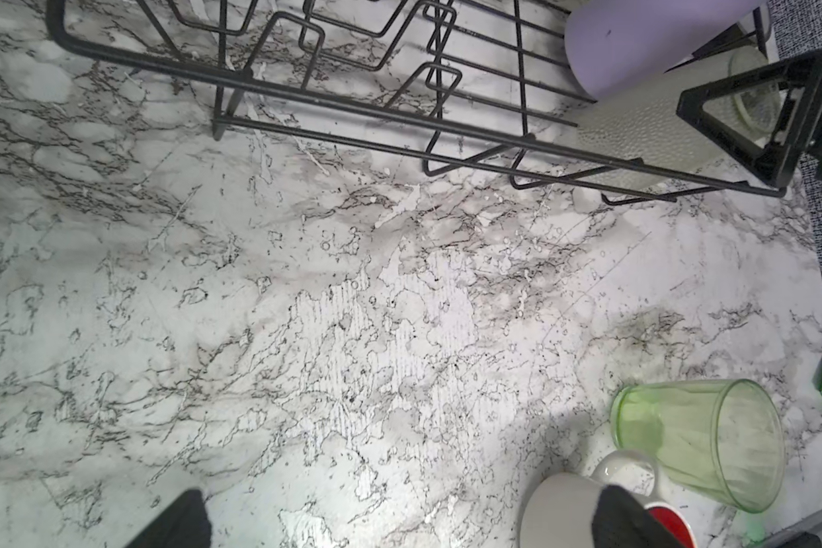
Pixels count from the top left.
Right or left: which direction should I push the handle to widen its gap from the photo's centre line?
right
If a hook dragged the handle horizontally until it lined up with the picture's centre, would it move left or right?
left
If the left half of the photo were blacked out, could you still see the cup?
yes
